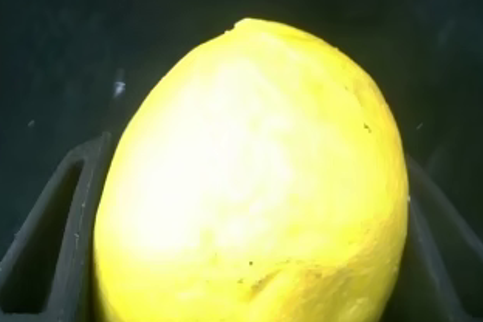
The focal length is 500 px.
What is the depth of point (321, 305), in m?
0.09
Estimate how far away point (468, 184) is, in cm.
14.0
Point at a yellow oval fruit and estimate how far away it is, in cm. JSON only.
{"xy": [250, 239], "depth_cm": 9.0}
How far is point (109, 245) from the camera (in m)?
0.10
